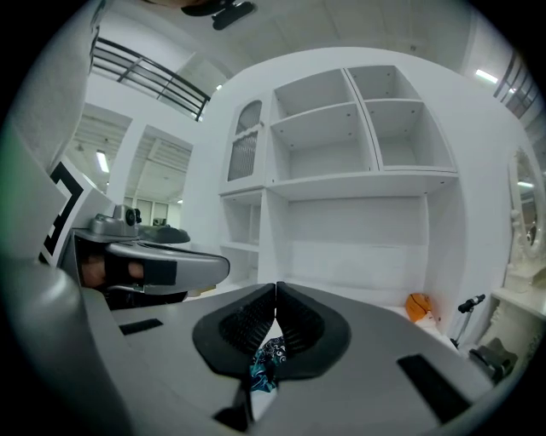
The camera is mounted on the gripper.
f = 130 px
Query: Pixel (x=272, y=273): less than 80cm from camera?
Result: yes
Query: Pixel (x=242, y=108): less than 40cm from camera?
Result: no
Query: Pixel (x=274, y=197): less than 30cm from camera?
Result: no
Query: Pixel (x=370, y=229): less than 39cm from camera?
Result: no
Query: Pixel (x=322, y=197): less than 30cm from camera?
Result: no
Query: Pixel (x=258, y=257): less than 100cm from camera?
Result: yes
